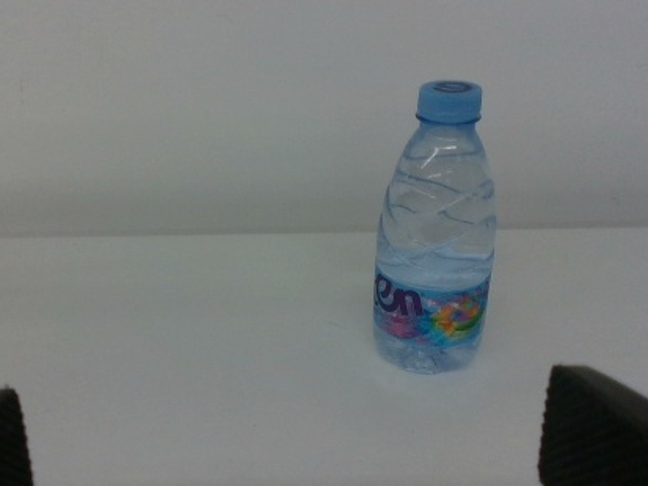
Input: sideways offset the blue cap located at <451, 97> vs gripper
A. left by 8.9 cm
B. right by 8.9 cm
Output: B
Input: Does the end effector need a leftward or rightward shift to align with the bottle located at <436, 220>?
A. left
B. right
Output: B
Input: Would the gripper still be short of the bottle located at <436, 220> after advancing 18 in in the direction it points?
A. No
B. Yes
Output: A
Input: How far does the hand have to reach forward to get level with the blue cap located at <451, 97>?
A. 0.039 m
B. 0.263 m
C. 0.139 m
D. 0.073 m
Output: B
